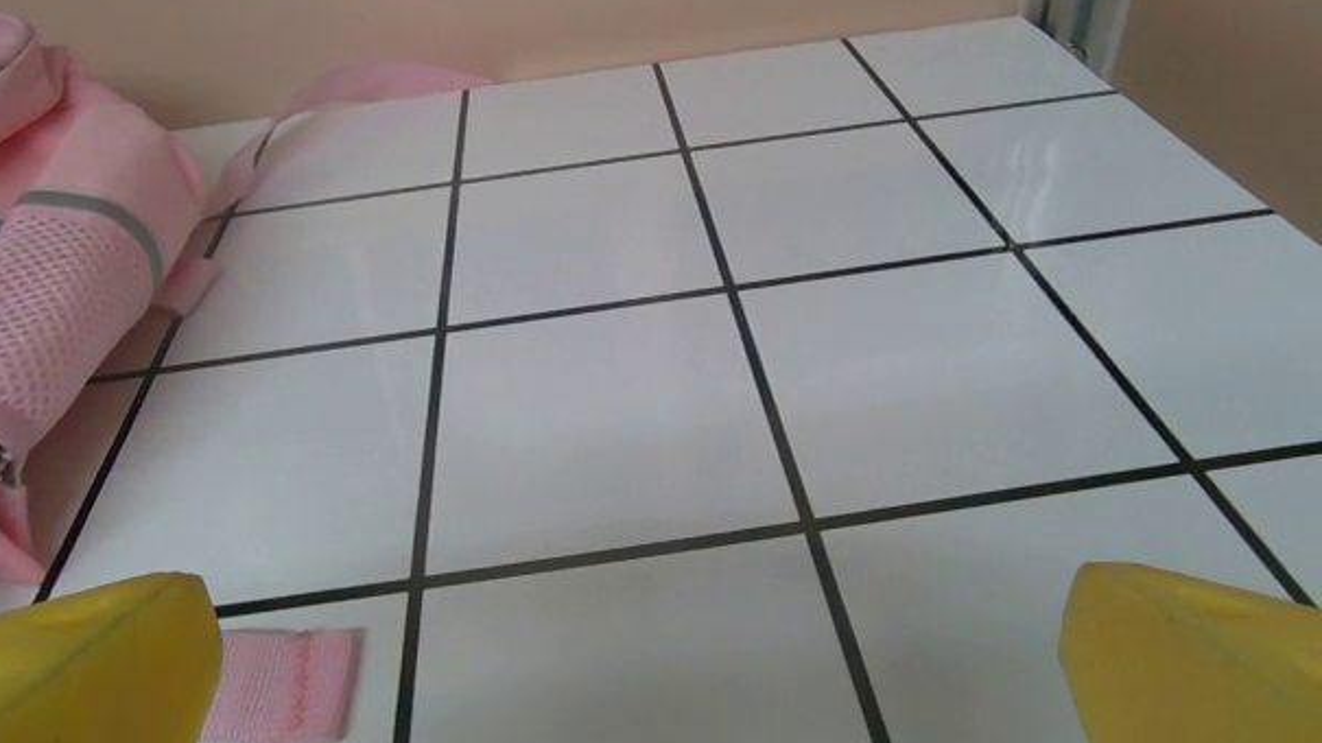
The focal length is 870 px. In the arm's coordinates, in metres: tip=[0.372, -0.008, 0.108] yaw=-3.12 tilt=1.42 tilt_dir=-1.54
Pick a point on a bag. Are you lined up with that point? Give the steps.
Bag: pixel (33, 256)
Spot straight below the gripper: below the image
Error right in the image ≈ -0.176 m
Error up in the image ≈ 0.152 m
Image right, in the arm's axes = (cos(yaw), sin(yaw)) = (cos(-3.12), sin(-3.12)) = (-1.000, -0.022)
Image up, in the arm's axes = (-sin(yaw), cos(yaw)) = (0.022, -1.000)
Move = error right · image right + error up · image up = -0.176 · (-1.000, -0.022) + 0.152 · (0.022, -1.000) = (0.179, -0.148) m
Goal = tip + move = (0.372, -0.008) + (0.179, -0.148) = (0.551, -0.156) m
Distance to move = √(0.179² + (-0.148)²) = 0.232 m
Lined up (within 0.02 m)? 0.232 ≥ 0.02, so no
